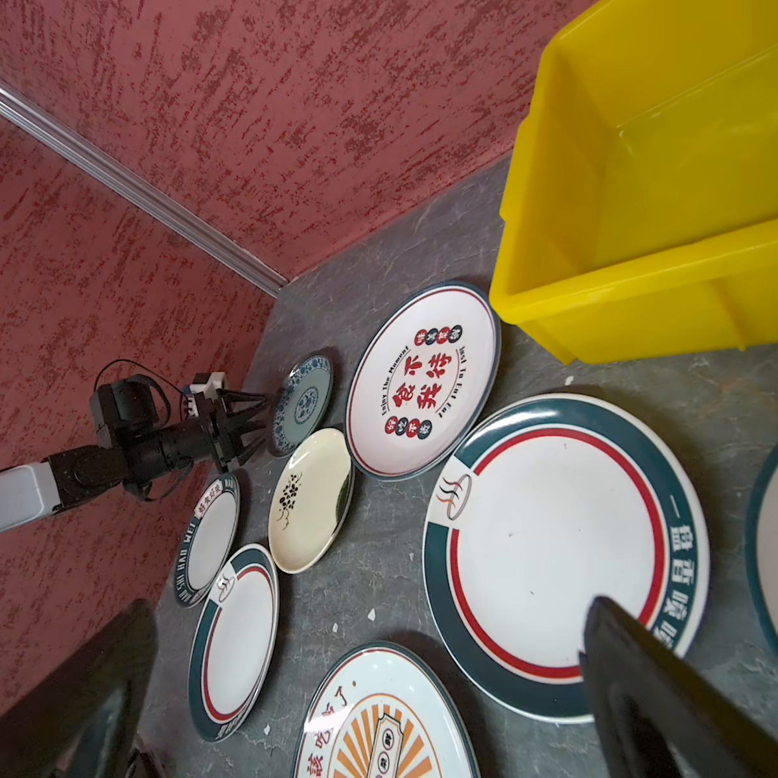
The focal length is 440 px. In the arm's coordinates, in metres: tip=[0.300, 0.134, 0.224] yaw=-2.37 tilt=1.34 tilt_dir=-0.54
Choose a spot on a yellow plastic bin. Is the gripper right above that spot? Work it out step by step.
Yellow plastic bin: at (748, 192)
Where the gripper would land: (690, 722)
Gap right in the image: about 0.152 m
Gap up in the image: about 0.235 m
Image right, in the arm's axes = (cos(yaw), sin(yaw)) = (cos(-2.37), sin(-2.37)) = (-0.717, -0.697)
Image up, in the arm's axes = (-sin(yaw), cos(yaw)) = (0.697, -0.717)
Move = gap right * image right + gap up * image up = 0.152 * (-0.717, -0.697) + 0.235 * (0.697, -0.717) = (0.055, -0.274) m
Goal = tip + move = (0.300, 0.134) + (0.055, -0.274) = (0.355, -0.140) m
Length of the move = sqrt(0.055^2 + (-0.274)^2) = 0.279 m
Lined up (within 0.02 m)? 0.279 >= 0.02, so no
